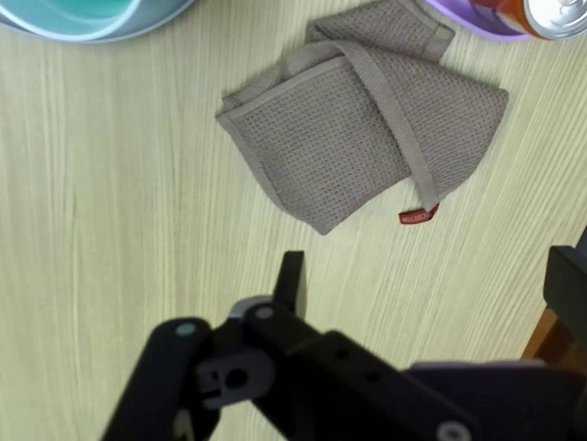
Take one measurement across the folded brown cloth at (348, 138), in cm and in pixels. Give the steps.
Physical size ≈ 18.9 cm
Edges: (274, 203), (441, 59)
Apparent size = √((441 − 274)² + (203 − 59)²) = 221 px
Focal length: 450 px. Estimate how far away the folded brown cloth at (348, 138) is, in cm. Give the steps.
Depth = focal length × physical size ÷ apparent size = 450 × 18.9 ÷ 221 = 38.5 cm
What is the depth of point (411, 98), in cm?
36.4
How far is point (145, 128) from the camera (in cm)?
38.8
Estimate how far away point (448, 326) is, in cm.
51.8
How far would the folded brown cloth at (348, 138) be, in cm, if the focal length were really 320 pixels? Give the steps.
Depth = focal length × physical size ÷ apparent size = 320 × 18.9 ÷ 221 = 27.4 cm
